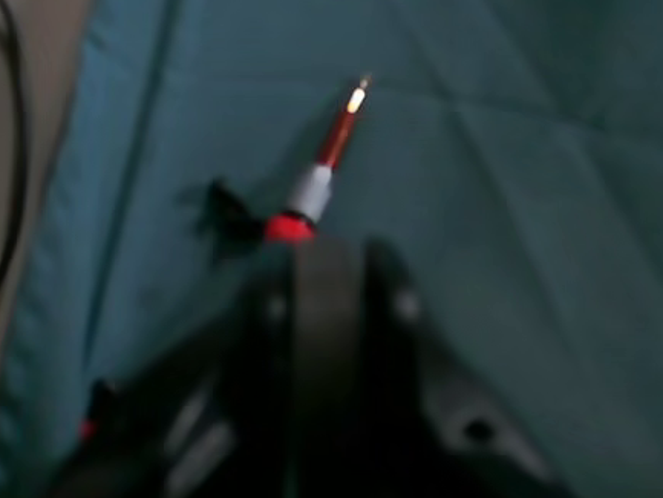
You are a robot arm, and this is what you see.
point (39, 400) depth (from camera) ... 9.5 in
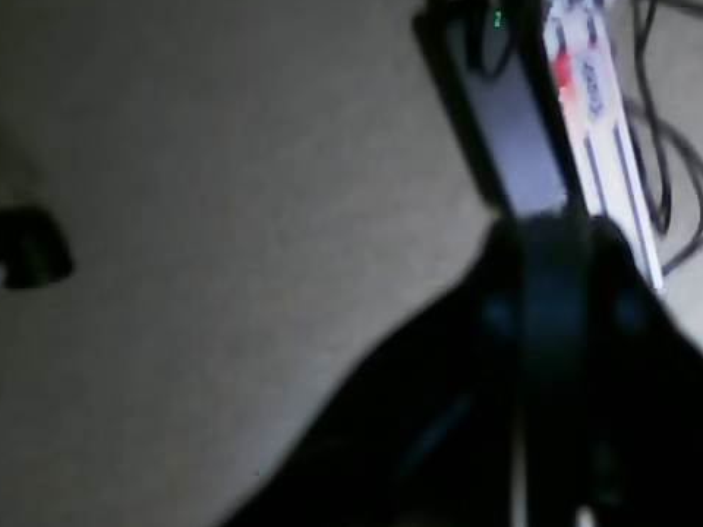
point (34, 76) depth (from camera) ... 33.1 in
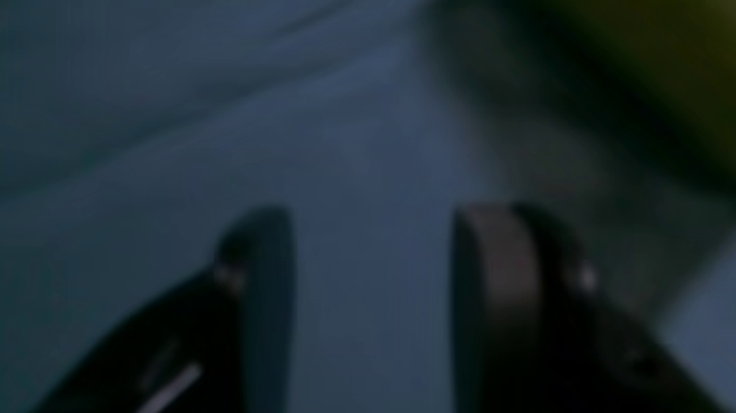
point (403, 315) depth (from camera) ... 7.6 in
